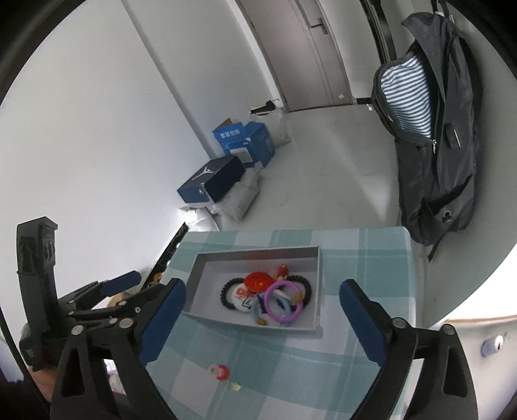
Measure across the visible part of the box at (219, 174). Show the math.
Actual size ~ 40.2 cm
Edge pixels: (188, 204), (238, 158)
Size in the image = sqrt((238 - 188)**2 + (204 - 158)**2) = 68 px
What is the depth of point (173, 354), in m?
0.25
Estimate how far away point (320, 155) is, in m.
1.27
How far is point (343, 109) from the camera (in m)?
1.75
